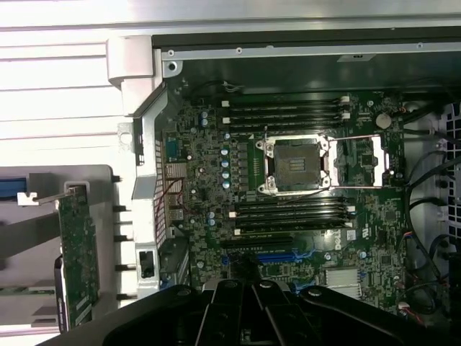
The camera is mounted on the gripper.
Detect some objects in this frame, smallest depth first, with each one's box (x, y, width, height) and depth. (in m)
green expansion card: [55, 187, 44, 145]; 0.315 m
black cable: [188, 80, 53, 18]; 0.317 m
green motherboard: [162, 92, 244, 221]; 0.360 m
black cable: [399, 77, 60, 26]; 0.360 m
silver heatsink: [326, 268, 36, 31]; 0.364 m
black cable: [400, 282, 39, 33]; 0.368 m
black cable: [393, 99, 62, 26]; 0.375 m
black cable: [403, 128, 58, 20]; 0.378 m
black cable: [409, 197, 38, 13]; 0.382 m

